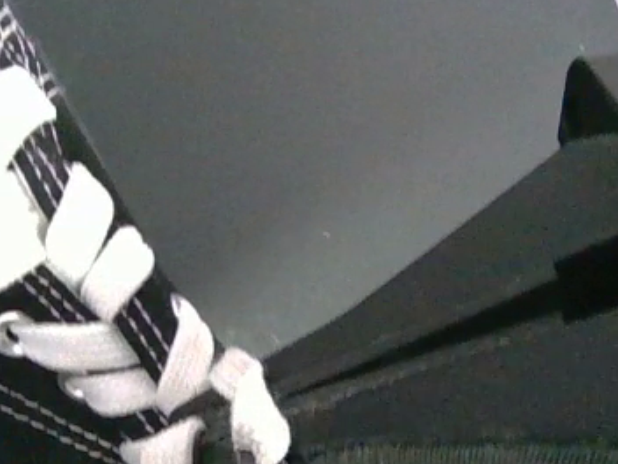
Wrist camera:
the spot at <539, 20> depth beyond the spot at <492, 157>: 90 mm
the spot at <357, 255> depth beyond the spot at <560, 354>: 175 mm
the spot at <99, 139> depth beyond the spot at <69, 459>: 58 mm
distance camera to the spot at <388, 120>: 295 mm
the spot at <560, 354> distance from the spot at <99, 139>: 142 mm
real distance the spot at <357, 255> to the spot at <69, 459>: 147 mm
